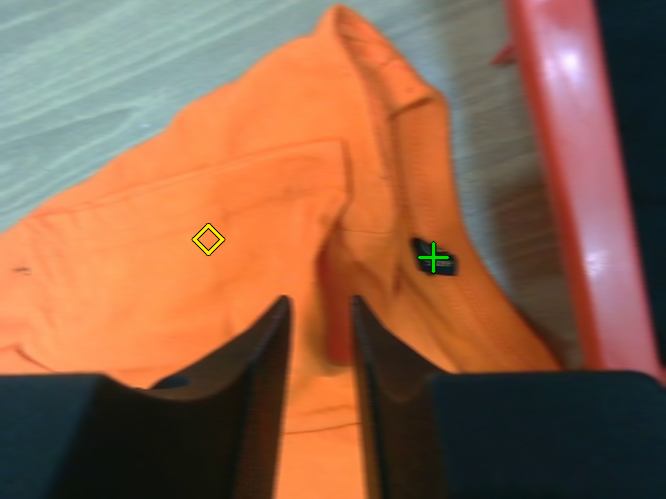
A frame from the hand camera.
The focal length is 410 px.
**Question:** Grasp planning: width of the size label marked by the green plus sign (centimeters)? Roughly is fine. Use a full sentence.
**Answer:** In reality, the size label marked by the green plus sign is 1 cm wide.

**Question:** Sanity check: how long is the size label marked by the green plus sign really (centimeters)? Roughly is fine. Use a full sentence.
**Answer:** At its longest, the size label marked by the green plus sign measures roughly 2 cm.

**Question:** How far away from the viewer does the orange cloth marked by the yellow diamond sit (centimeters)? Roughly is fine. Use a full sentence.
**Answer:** Seen from the camera, the orange cloth marked by the yellow diamond lies at a depth of 18 cm.

